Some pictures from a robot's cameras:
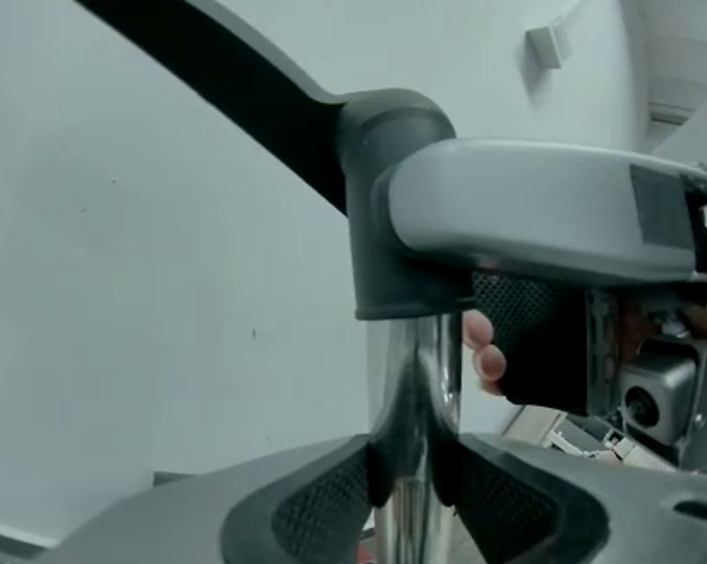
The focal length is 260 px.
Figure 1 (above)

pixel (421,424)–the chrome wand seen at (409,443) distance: 0.7 cm.
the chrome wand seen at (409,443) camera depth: 5.8 cm.
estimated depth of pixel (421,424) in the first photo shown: 5.7 cm.
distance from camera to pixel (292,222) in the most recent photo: 27.5 cm.
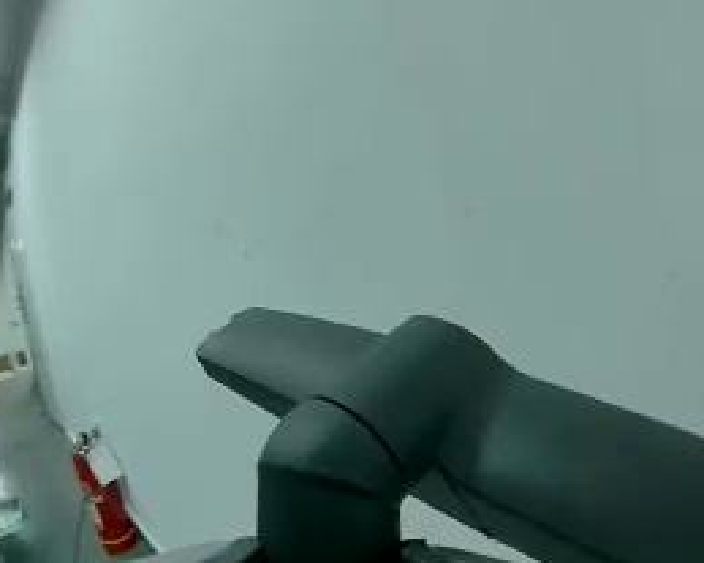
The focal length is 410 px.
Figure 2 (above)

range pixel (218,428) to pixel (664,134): 58.9 cm.
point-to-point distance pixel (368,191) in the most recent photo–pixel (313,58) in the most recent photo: 13.6 cm.
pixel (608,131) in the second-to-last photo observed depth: 54.9 cm.
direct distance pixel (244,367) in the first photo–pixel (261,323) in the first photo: 5.9 cm.
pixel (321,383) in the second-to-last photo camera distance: 35.1 cm.
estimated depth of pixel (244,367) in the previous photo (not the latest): 29.3 cm.
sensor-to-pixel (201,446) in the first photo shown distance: 28.6 cm.
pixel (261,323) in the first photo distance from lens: 29.0 cm.
